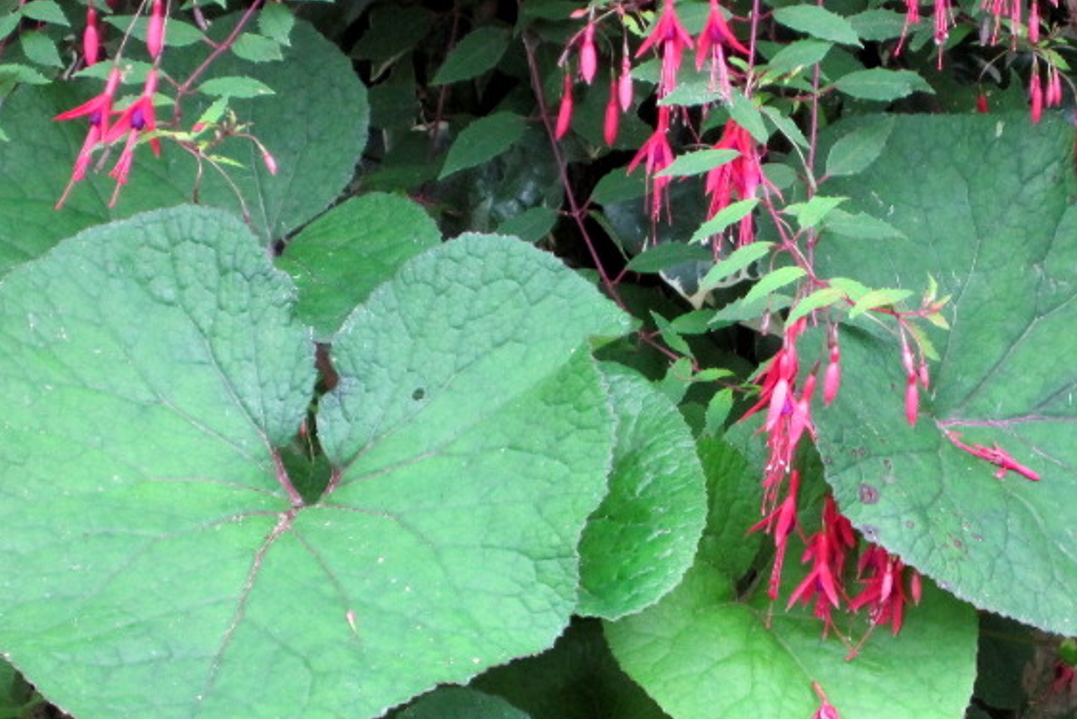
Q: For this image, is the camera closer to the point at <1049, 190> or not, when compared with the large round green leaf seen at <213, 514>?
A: No.
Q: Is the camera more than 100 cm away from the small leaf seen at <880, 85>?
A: No.
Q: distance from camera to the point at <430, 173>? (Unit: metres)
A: The point at <430, 173> sits about 0.967 m away.
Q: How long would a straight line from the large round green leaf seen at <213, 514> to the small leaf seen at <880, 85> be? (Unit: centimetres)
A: Looks like 28.3 cm.
